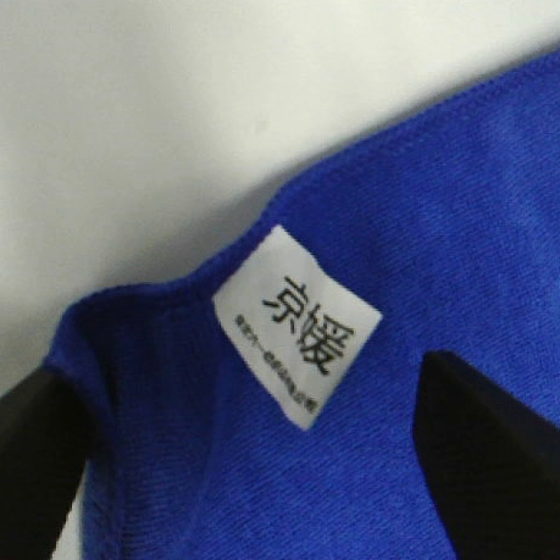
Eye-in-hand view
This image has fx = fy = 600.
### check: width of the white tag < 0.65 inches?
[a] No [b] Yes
a

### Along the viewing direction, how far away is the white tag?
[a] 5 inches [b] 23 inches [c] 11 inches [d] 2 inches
a

